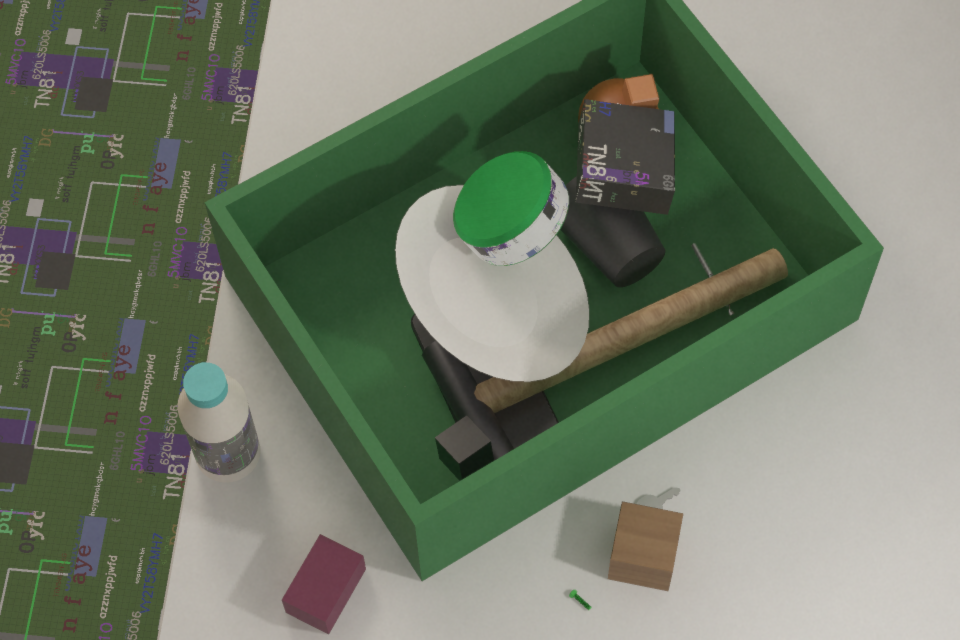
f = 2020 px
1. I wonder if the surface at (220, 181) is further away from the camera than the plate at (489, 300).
Yes
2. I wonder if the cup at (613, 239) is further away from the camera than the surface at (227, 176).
No
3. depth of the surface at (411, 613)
148 cm
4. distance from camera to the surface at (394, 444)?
153 cm
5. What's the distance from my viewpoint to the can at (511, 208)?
149 cm
